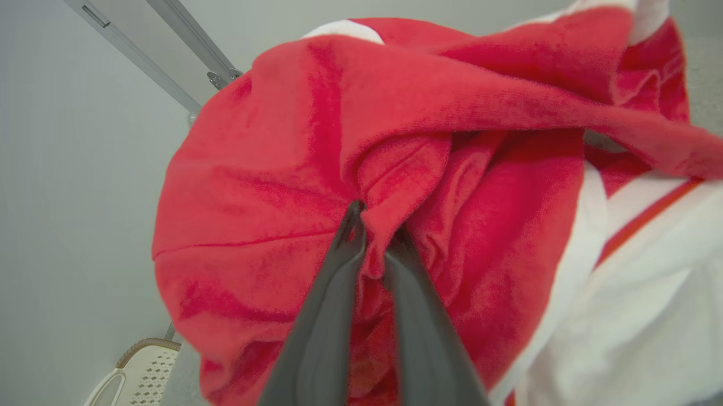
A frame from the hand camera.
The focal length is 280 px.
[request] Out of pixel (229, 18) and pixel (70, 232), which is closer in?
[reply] pixel (70, 232)
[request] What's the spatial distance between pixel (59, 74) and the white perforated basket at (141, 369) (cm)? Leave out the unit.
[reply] 48.4
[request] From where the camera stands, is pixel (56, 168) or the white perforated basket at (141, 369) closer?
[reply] pixel (56, 168)
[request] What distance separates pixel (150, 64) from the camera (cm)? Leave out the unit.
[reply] 45.6
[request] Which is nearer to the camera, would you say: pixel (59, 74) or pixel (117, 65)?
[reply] pixel (59, 74)
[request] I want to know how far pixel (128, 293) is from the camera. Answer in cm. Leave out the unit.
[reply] 44.7
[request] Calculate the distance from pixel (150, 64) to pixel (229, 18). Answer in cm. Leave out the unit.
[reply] 16.0
